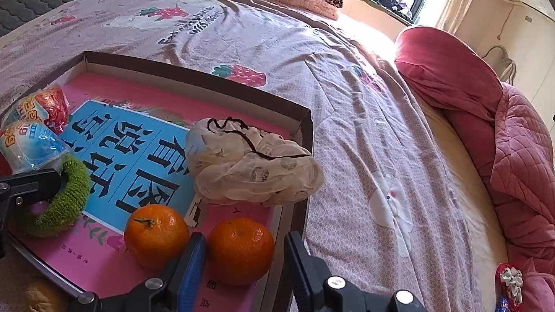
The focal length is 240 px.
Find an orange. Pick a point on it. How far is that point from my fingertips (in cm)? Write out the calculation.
Where the fingertips would meet: pixel (248, 242), depth ~ 12.9 cm
Orange: pixel (239, 244), depth ~ 11.7 cm
Forward = object depth - fingertip depth = 11.7 - 12.9 = -1.2 cm
Right of the fingertips ~ -0.5 cm
Down from the fingertips ~ -0.2 cm
Total distance = sqrt(forward**2 + right**2 + down**2) = sqrt((-1.2)**2 + (-0.5)**2 + (-0.2)**2) = 1.3 cm
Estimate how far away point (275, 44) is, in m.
0.384
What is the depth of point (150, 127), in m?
0.200
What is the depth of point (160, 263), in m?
0.116
